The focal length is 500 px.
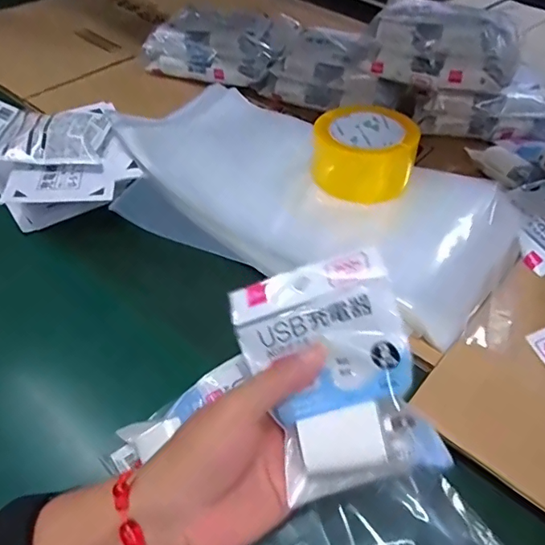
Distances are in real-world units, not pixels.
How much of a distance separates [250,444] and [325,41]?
595 mm

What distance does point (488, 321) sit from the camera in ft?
1.457

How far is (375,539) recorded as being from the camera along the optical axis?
33.1 centimetres

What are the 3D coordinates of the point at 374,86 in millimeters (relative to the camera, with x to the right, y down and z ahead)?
(131, -240, 648)

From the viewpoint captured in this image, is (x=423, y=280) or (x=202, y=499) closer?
(x=202, y=499)

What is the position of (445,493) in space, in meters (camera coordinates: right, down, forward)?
(0.122, 0.155, 0.352)

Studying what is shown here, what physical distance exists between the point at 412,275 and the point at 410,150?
0.129 meters

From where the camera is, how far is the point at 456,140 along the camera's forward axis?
649mm

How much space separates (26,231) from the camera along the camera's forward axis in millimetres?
527

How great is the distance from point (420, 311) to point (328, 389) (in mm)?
222

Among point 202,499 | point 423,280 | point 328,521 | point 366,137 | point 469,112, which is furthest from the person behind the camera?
point 469,112

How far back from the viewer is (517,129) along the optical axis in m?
0.642

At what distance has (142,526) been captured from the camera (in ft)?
0.805

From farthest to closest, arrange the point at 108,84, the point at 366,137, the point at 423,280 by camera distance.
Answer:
1. the point at 108,84
2. the point at 366,137
3. the point at 423,280

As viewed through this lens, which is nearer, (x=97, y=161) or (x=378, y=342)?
(x=378, y=342)

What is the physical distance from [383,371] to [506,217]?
32.9cm

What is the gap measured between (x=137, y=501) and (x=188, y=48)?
23.44 inches

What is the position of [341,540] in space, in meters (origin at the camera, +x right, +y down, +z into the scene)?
(0.045, 0.177, 0.331)

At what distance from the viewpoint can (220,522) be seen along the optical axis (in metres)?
0.263

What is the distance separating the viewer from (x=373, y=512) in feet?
1.125

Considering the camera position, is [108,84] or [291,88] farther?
[108,84]

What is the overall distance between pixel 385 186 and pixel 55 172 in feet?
1.118

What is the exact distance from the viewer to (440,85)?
1.962 feet
